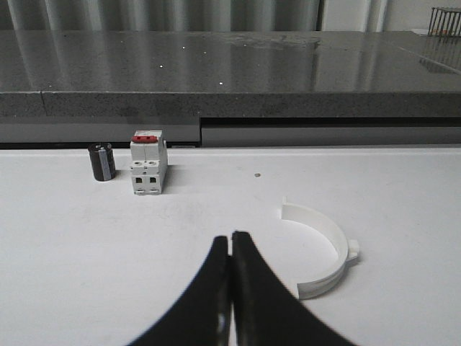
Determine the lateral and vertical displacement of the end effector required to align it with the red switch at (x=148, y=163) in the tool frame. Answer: 10.6 cm to the left, then 8.4 cm down
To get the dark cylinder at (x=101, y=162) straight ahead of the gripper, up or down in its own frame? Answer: Down
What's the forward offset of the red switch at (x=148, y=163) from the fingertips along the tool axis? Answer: 31.8 cm
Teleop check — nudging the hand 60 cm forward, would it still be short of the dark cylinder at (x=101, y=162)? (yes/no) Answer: No
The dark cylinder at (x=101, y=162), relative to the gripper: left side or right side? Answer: Left
